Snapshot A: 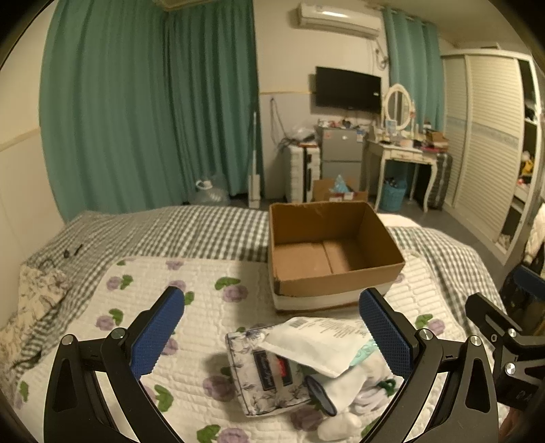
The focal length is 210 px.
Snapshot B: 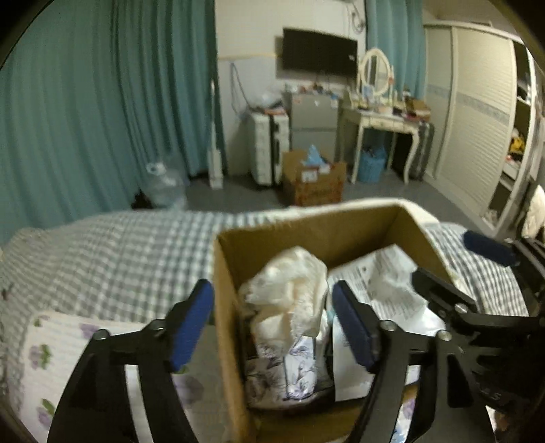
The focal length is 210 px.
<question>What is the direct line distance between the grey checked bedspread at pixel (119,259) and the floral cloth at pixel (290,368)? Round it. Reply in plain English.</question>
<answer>I'd say 0.30 metres.</answer>
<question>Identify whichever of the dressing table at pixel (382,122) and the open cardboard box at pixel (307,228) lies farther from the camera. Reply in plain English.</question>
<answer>The dressing table, I'd say.</answer>
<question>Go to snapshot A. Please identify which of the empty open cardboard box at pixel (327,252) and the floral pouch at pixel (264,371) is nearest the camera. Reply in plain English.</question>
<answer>the floral pouch</answer>
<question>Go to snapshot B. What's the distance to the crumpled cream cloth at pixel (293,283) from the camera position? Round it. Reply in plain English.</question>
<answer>0.15 metres.</answer>
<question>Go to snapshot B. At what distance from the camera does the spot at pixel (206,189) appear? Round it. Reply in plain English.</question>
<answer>Somewhere near 1.81 metres.</answer>
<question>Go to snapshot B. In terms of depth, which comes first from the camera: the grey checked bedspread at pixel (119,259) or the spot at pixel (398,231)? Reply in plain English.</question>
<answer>The spot at pixel (398,231) is the nearer one.</answer>
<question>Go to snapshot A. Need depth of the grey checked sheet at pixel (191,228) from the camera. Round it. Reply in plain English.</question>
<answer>Roughly 0.53 metres.</answer>
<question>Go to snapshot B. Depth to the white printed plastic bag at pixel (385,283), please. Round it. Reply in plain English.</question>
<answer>Close to 0.18 metres.</answer>
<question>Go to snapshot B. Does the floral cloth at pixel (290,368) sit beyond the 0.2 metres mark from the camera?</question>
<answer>no</answer>
